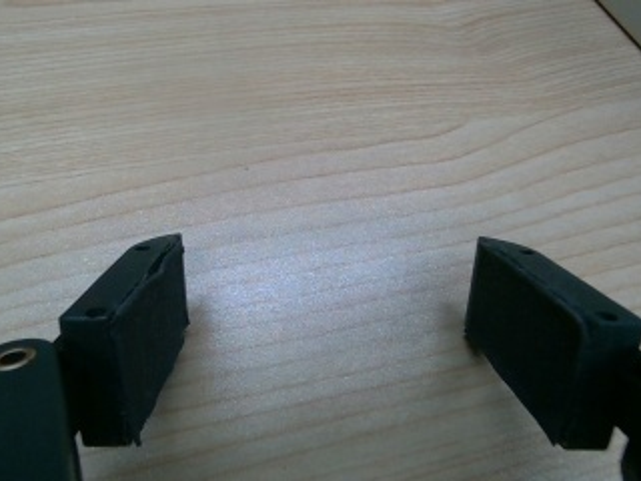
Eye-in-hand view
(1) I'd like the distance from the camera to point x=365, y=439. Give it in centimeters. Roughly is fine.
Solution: 10cm.
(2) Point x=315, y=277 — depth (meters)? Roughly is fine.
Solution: 0.11m.
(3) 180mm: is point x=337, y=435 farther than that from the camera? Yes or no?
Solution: No.
